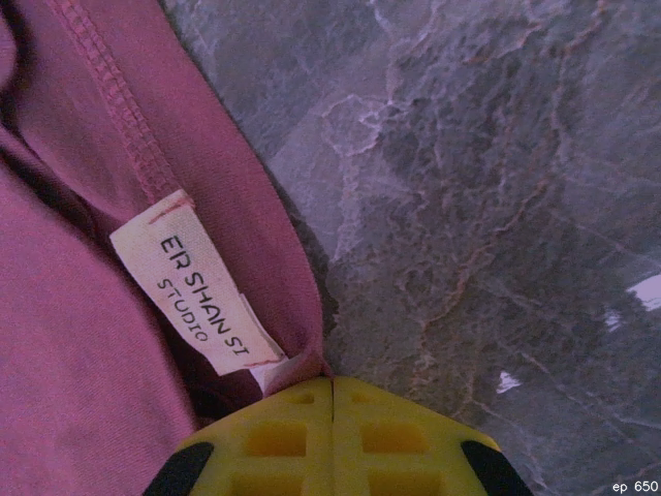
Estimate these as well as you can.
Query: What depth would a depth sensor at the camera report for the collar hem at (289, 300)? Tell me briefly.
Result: 87 millimeters, roughly.
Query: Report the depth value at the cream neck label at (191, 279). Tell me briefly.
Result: 90 millimeters.
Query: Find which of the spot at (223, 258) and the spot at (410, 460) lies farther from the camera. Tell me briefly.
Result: The spot at (223, 258) is the more distant one.
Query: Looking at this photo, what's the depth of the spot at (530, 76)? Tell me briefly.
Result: Looks like 62 millimeters.
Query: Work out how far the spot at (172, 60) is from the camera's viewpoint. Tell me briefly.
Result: Approximately 79 millimeters.
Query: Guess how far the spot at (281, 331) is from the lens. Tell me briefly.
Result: Maybe 90 millimeters.
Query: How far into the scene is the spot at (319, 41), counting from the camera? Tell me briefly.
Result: It's 70 millimeters away.
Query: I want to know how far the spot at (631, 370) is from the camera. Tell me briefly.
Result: Its depth is about 71 millimeters.
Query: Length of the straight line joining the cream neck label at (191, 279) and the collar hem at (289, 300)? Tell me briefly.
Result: Just about 23 millimeters.
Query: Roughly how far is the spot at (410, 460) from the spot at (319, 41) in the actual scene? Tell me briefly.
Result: Around 69 millimeters, point to point.
